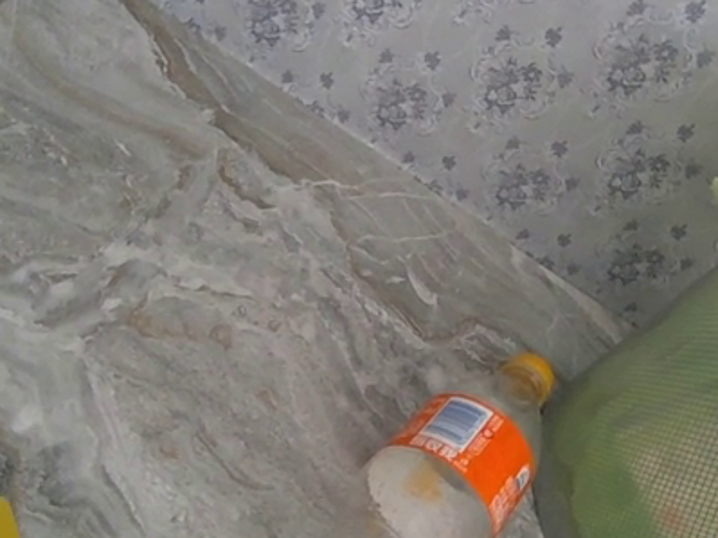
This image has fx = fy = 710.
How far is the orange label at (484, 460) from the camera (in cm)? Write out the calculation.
Physical size ≈ 6.3 cm
Edges: (424, 408), (522, 493)
Size in pixels = √((522 − 424)² + (493 − 408)²) = 130 px
Depth = focal length × physical size ÷ size in pixels = 710 × 6.3 ÷ 130 = 34.4 cm
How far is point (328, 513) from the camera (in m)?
0.362
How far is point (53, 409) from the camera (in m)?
0.326
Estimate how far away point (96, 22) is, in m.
0.486
